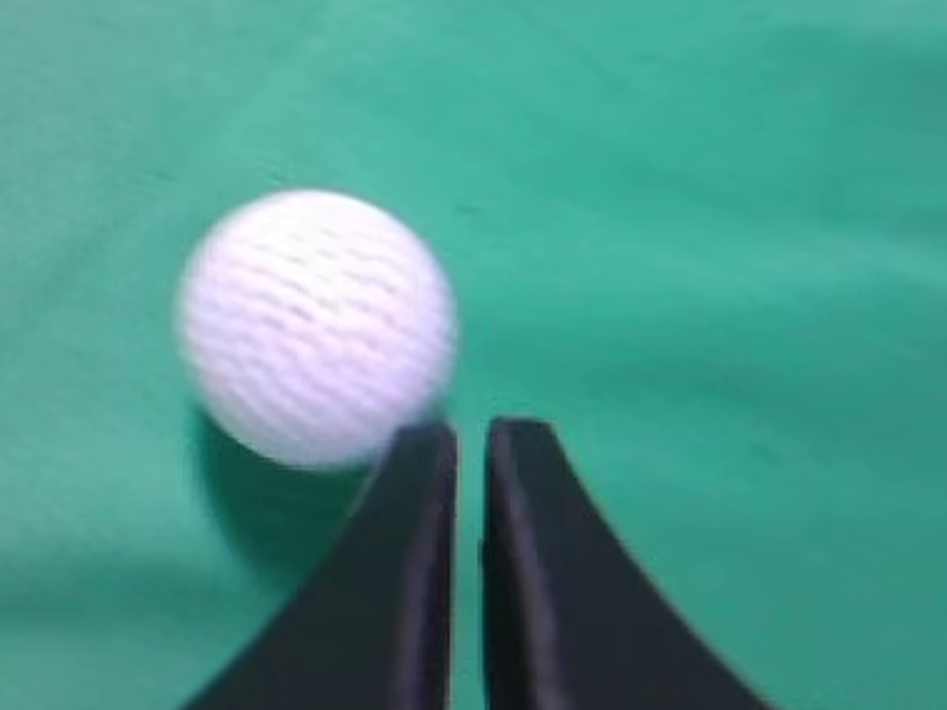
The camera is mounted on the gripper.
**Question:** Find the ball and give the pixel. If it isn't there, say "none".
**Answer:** (x=321, y=326)

